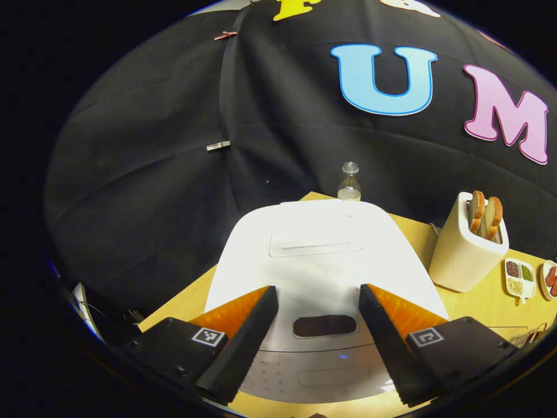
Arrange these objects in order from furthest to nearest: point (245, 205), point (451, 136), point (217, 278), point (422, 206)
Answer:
1. point (245, 205)
2. point (422, 206)
3. point (451, 136)
4. point (217, 278)

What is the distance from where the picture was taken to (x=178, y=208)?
0.717 m

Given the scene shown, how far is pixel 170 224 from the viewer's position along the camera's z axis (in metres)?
0.704

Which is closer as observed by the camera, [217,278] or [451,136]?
[217,278]

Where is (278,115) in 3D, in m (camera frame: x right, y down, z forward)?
(-0.015, -0.382, 0.599)

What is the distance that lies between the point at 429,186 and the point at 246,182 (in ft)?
2.364

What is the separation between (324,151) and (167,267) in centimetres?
87.7

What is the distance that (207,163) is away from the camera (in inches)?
29.41

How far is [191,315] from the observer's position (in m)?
0.307

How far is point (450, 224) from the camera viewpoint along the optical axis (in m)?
0.276

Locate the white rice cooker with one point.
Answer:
(321, 255)

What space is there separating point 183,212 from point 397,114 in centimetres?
87.2

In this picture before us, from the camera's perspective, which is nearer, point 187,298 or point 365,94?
point 187,298

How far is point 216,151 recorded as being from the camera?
755mm

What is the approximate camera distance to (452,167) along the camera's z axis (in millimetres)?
321

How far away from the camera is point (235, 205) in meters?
0.915

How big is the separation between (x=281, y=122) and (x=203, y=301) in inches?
26.05

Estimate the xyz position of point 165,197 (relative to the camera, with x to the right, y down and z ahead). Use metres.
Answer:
(-0.473, -0.054, 0.660)
